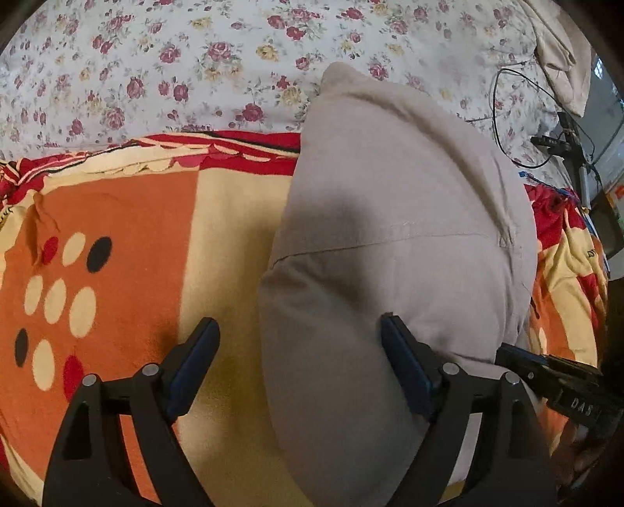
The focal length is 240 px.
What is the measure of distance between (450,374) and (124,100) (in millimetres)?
371

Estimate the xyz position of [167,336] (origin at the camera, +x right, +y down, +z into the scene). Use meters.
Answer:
(-0.081, 0.049, 0.123)

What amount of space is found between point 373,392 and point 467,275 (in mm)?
92

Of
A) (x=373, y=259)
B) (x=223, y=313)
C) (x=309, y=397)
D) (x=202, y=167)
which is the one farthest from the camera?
(x=202, y=167)

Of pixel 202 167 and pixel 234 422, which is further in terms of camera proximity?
pixel 202 167

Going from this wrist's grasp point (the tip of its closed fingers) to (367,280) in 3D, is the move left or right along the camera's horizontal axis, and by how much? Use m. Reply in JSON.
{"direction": "right", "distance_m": 0.032}

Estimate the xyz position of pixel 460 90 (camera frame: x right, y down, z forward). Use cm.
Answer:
(24.9, -25.7, 24.5)

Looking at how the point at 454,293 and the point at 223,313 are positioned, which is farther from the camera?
the point at 223,313

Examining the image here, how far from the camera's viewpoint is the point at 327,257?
117 millimetres

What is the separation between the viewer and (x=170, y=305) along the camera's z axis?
0.134 meters

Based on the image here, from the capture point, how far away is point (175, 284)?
0.142m

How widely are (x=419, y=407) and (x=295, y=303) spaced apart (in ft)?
0.230

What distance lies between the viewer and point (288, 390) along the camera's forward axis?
9.4cm

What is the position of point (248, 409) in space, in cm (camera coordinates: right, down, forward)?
(-3.0, 8.7, 11.3)

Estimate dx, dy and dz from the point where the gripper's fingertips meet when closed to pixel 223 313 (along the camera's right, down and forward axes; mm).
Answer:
(-48, 1, 10)

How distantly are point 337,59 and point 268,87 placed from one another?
93mm

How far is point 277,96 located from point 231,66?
2.59 inches

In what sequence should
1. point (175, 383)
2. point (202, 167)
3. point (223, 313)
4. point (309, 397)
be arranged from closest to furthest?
point (175, 383)
point (309, 397)
point (223, 313)
point (202, 167)

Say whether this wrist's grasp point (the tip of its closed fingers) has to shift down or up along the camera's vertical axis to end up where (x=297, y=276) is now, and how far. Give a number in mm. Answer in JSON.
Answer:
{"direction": "up", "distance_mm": 25}

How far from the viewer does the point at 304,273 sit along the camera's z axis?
116 millimetres

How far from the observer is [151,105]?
7.93 inches

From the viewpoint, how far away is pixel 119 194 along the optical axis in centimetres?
17.9

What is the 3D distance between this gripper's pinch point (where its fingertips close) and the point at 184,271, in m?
0.084

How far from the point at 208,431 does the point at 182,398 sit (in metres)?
0.061

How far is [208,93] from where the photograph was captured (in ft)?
0.694

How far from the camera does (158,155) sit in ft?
0.712
